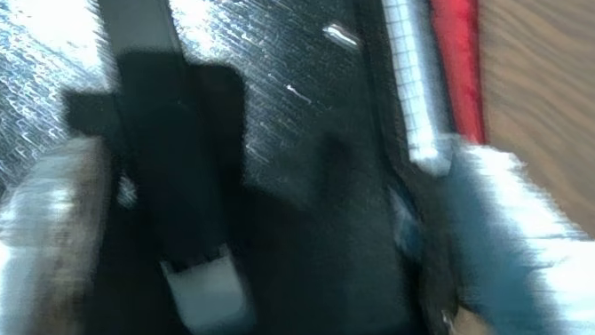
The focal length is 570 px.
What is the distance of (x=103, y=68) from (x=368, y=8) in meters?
0.10

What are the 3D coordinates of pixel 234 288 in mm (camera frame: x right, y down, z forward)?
(-24, 46, 215)

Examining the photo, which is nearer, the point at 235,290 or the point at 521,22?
the point at 235,290

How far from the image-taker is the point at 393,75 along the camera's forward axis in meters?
0.22

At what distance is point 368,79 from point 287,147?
0.04 meters

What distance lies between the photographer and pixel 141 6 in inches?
7.40

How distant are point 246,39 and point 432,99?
0.246 feet

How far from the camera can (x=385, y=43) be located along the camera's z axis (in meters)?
0.22

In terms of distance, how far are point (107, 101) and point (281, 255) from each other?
89 mm

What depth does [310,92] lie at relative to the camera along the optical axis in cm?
21.6

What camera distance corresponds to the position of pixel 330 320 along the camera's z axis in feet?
0.77

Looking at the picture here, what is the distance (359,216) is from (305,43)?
0.231 feet

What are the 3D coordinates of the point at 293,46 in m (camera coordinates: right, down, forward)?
(-0.002, -0.044, 0.211)

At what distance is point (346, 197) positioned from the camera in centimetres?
22.7

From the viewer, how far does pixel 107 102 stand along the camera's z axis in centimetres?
18.5

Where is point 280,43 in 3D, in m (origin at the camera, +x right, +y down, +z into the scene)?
(-0.007, -0.045, 0.210)

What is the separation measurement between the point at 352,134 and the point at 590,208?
31.2 centimetres

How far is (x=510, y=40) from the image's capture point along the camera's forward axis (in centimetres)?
42.4

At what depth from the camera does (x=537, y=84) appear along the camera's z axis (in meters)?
0.43

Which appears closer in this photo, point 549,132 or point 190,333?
point 190,333
